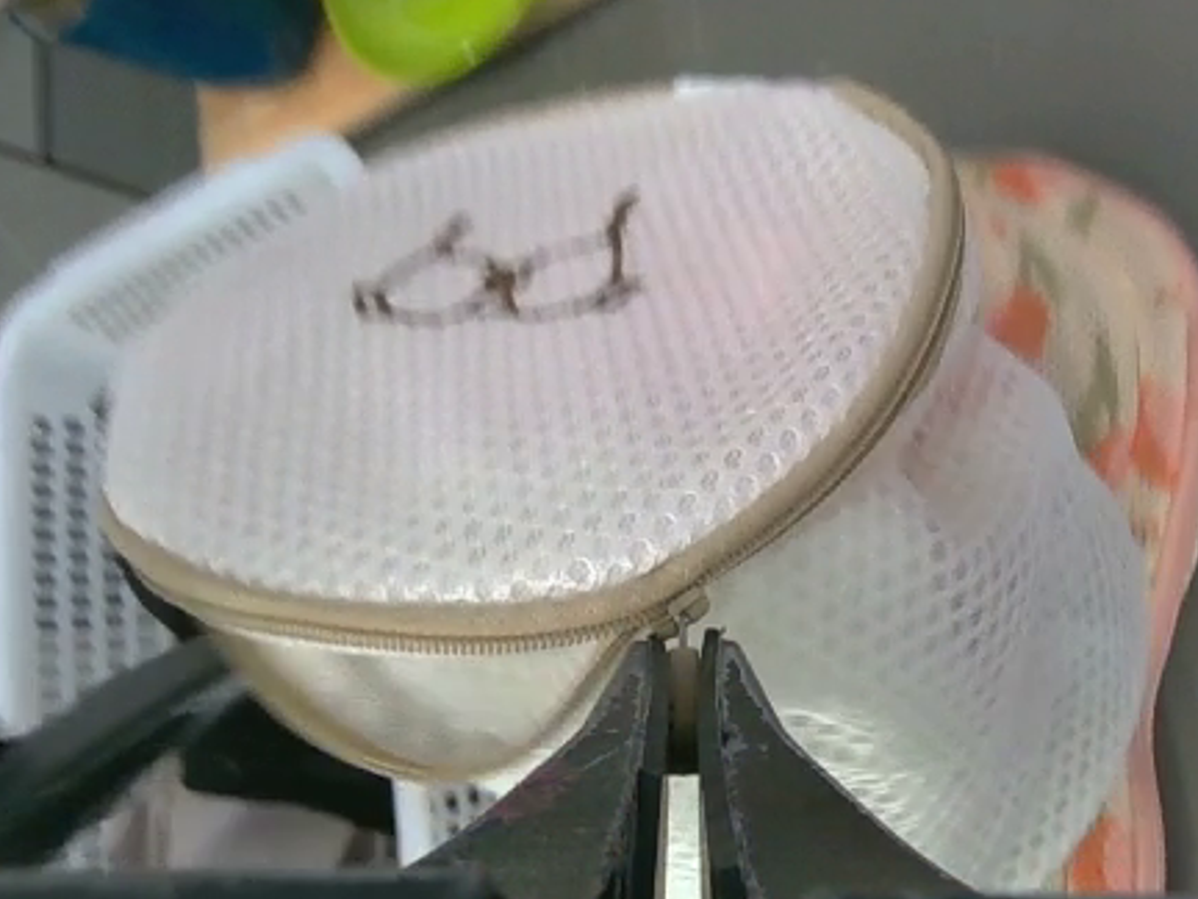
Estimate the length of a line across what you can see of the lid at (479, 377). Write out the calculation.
Real size: about 14.4 cm
Edges: (114, 418), (946, 325)
Apparent size = sqrt((946 - 114)^2 + (418 - 325)^2) = 837 px
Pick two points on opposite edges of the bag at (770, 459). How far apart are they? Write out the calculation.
Real size: about 20.2 cm
Edges: (140, 339), (1126, 528)
Apparent size = sqrt((1126 - 140)^2 + (528 - 339)^2) = 1004 px
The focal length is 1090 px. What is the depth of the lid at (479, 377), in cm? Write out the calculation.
Depth = focal length * real size / apparent size = 1090 * 14.4 / 837 = 18.8 cm
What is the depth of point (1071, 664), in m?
0.217
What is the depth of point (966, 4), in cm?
36.7
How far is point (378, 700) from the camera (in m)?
0.163
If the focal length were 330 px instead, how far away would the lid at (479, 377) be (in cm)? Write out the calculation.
Depth = focal length * real size / apparent size = 330 * 14.4 / 837 = 5.7 cm
